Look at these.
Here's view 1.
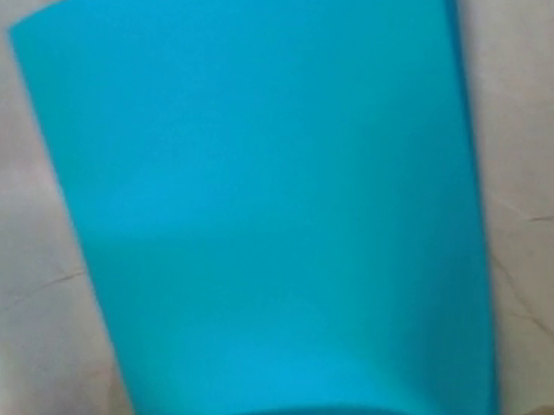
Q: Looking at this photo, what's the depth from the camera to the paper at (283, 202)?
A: 111 mm
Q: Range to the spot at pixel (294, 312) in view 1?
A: 116 mm
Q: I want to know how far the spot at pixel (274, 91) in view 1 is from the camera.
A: 106 mm
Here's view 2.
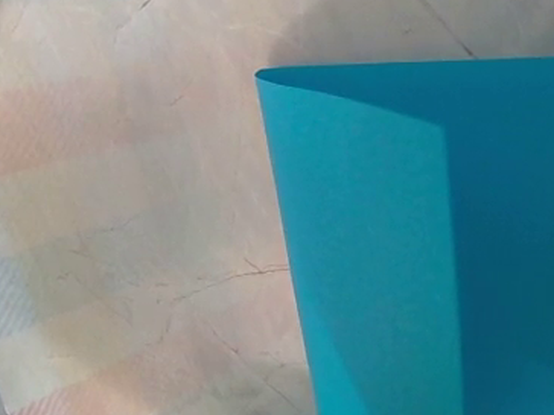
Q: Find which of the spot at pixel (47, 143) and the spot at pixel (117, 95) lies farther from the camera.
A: The spot at pixel (47, 143)
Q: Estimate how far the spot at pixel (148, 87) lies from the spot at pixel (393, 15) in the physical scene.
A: 96 mm
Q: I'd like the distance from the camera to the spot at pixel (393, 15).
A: 106 mm
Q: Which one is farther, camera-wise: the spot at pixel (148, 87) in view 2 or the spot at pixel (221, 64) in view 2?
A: The spot at pixel (148, 87) in view 2
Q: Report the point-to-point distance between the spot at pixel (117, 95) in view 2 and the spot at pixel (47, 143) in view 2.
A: 83 mm
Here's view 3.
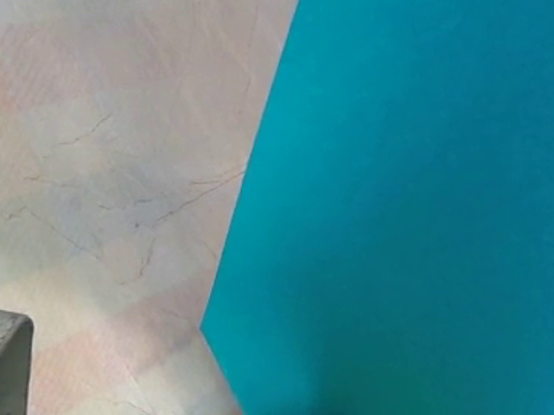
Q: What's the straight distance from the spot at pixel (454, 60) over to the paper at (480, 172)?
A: 17 mm
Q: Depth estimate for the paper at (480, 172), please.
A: 84 mm
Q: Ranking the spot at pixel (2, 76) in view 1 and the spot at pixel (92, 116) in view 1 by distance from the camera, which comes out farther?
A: The spot at pixel (2, 76) in view 1
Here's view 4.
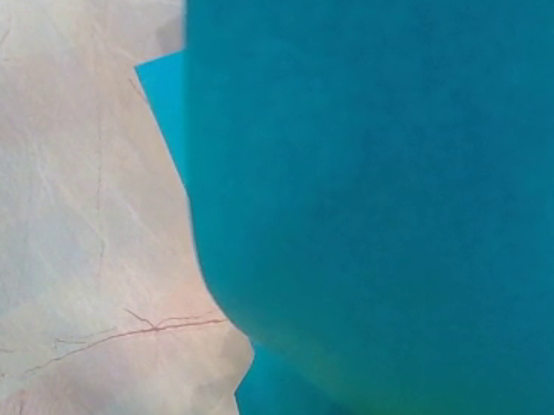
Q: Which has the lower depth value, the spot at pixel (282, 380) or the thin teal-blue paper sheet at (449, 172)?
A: The thin teal-blue paper sheet at (449, 172)
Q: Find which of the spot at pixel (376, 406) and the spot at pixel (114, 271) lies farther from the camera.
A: The spot at pixel (114, 271)
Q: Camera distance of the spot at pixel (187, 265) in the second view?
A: 200 mm
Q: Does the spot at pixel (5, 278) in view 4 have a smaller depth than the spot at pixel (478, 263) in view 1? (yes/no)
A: No
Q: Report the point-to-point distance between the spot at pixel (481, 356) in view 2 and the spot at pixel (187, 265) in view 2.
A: 117 mm
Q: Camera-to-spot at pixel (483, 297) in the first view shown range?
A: 91 mm
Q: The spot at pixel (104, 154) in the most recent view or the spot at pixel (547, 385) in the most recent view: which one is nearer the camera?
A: The spot at pixel (547, 385) in the most recent view
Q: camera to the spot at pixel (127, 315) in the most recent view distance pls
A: 112 mm
